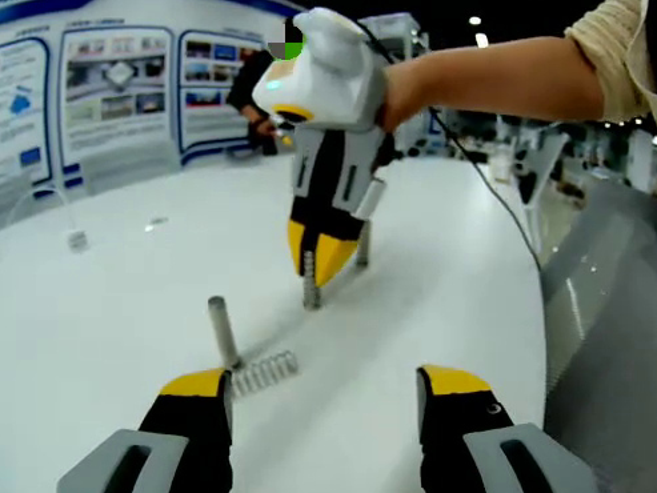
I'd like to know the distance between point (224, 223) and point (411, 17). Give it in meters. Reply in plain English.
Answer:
Just about 2.535 m.
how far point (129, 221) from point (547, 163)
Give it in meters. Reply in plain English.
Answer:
They're about 1.422 m apart.
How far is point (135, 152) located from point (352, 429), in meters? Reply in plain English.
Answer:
Best guess: 1.149 m.
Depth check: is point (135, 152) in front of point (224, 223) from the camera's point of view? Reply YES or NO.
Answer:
NO.
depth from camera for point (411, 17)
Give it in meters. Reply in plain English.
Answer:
1.795 m or so.
